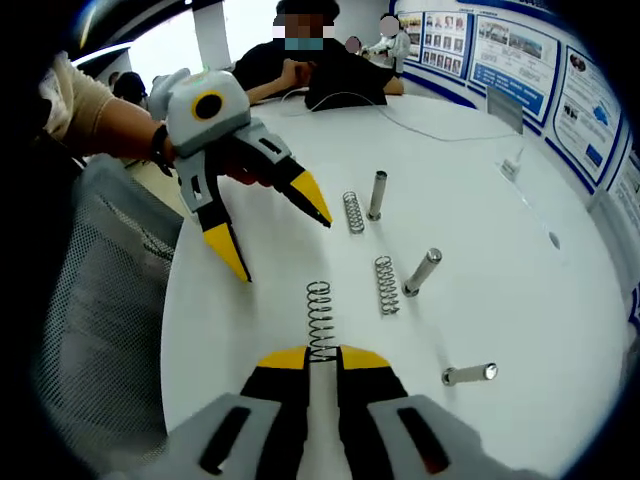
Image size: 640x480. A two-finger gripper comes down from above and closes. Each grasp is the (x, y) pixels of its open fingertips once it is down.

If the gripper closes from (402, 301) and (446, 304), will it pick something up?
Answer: No

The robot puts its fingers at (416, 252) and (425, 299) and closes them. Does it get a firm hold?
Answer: Yes

